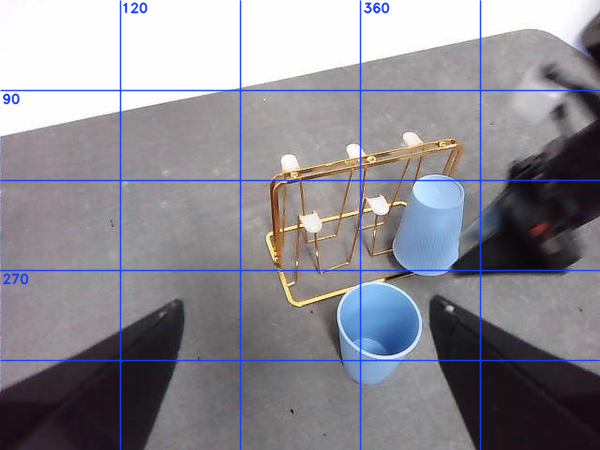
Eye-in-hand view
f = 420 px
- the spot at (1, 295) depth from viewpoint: 0.551 m
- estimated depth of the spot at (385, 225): 0.642 m
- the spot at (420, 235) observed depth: 0.497 m
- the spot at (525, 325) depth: 0.537 m
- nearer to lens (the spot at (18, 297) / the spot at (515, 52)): the spot at (18, 297)
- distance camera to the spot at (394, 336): 0.472 m
